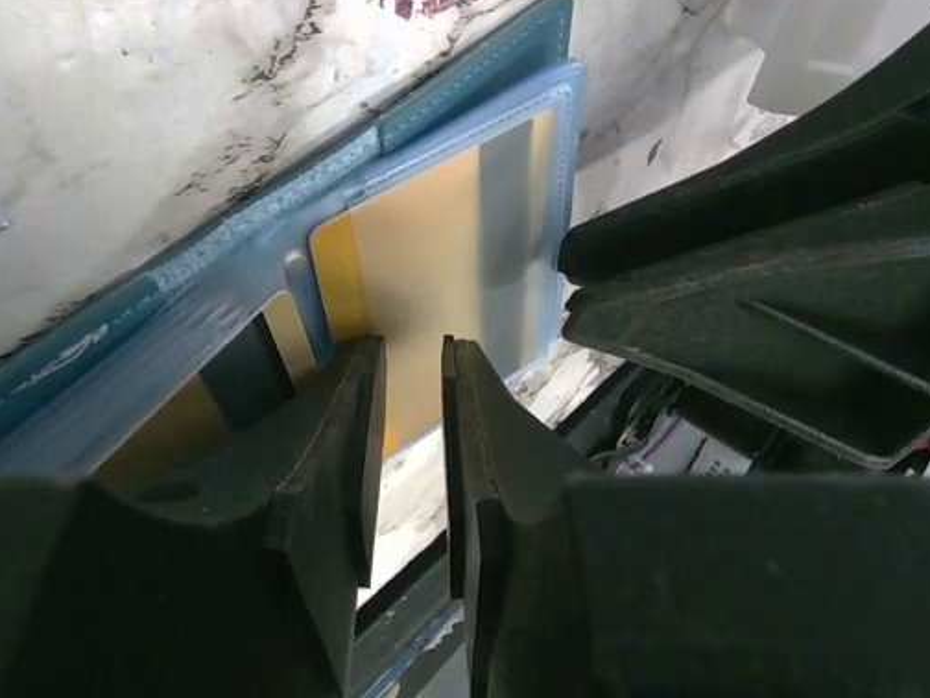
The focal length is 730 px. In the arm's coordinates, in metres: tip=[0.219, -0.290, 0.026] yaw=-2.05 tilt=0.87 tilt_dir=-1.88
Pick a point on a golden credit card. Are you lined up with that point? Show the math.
Golden credit card: at (423, 237)
Going straight down, the gripper lands at: (362, 321)
Error right in the picture ≈ 0.009 m
Error up in the picture ≈ 0.024 m
Picture right, in the arm's axes = (cos(yaw), sin(yaw)) = (cos(-2.05), sin(-2.05)) = (-0.461, -0.887)
Picture up, in the arm's axes = (-sin(yaw), cos(yaw)) = (0.887, -0.461)
Move = error right · picture right + error up · picture up = 0.009 · (-0.461, -0.887) + 0.024 · (0.887, -0.461) = (0.017, -0.019) m
New position = tip + move = (0.219, -0.290) + (0.017, -0.019) = (0.236, -0.309) m
Distance to move = √(0.017² + (-0.019)²) = 0.025 m
Lined up (within 0.02 m)? 0.025 ≥ 0.02, so no
